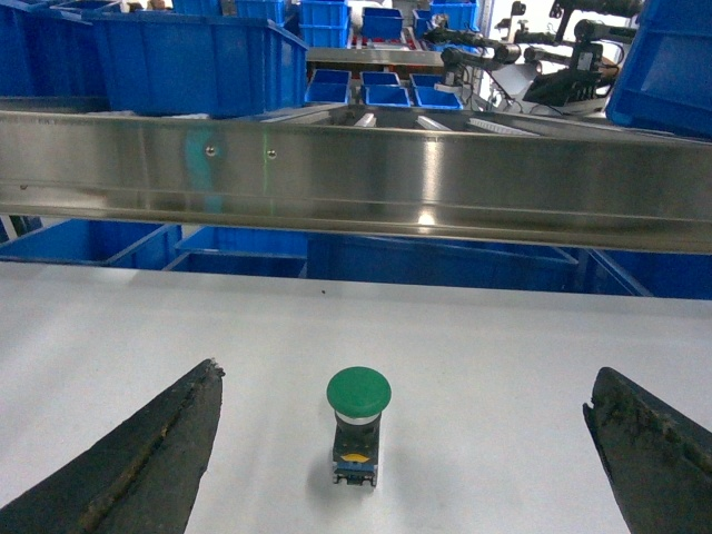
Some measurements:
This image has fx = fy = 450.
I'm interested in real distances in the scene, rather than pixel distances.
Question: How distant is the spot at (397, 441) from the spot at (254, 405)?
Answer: That's roughly 4.4 in.

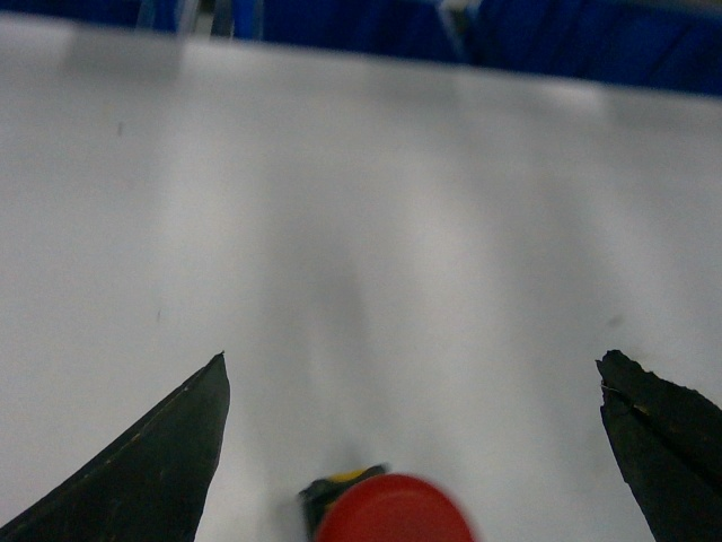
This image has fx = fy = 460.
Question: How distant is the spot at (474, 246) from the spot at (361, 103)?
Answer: That's roughly 4.0 in.

